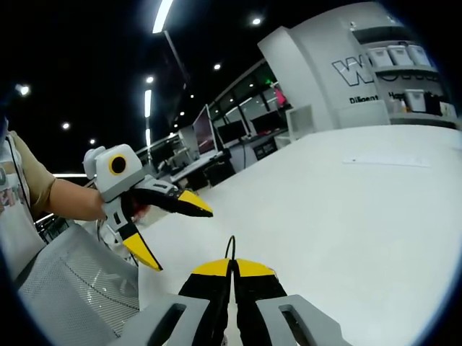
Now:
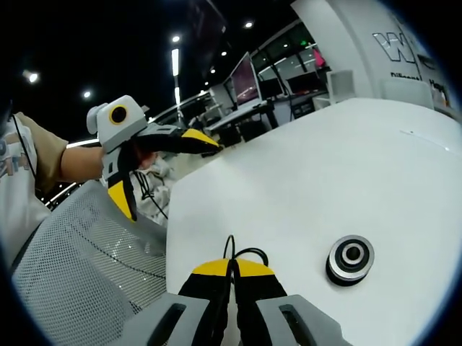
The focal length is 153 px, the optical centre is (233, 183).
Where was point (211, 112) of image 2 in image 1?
[179, 156]
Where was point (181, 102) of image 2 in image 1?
[151, 144]
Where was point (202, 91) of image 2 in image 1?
[171, 134]
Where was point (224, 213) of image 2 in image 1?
[181, 255]
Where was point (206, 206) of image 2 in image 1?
[168, 250]
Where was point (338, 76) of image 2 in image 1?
[298, 112]
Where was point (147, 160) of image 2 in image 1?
moved
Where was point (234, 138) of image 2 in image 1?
[202, 182]
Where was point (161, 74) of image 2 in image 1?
[133, 115]
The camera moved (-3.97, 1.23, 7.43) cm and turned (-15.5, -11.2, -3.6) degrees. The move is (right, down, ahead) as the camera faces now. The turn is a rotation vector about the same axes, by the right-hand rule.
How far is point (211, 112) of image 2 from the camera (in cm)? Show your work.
In image 1: (179, 156)
Lens distortion: too large to triangulate
Depth by eye ≈ 356.4 cm
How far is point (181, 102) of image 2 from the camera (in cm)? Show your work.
In image 1: (151, 144)
Lens distortion: too large to triangulate
Depth by eye ≈ 437.9 cm
